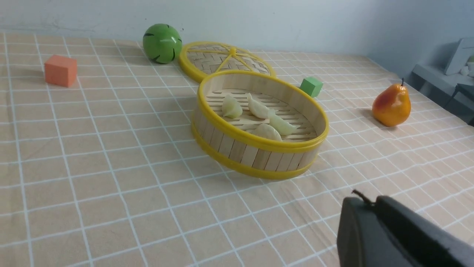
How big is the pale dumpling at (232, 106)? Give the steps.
Real size ≈ 3.4 cm
Edge pixels: (222, 104), (242, 109)
Size in pixels = √((242 − 222)² + (109 − 104)²) = 21 px
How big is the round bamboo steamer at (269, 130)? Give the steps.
Real size ≈ 20.3 cm
Edge pixels: (197, 99), (317, 151)
Size in pixels = √((317 − 197)² + (151 − 99)²) = 131 px
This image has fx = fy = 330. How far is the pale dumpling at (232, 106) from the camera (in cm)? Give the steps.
Depth = focal length × real size ÷ size in pixels = 330 × 3.4 ÷ 21 = 53.4 cm
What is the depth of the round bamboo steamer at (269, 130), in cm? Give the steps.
Depth = focal length × real size ÷ size in pixels = 330 × 20.3 ÷ 131 = 51.1 cm
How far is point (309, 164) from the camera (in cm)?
54.4
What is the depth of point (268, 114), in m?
0.57
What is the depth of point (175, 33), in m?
0.67
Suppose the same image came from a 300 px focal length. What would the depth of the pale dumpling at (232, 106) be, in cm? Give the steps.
Depth = focal length × real size ÷ size in pixels = 300 × 3.4 ÷ 21 = 48.6 cm
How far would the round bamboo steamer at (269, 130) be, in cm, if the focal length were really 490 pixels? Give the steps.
Depth = focal length × real size ÷ size in pixels = 490 × 20.3 ÷ 131 = 75.9 cm
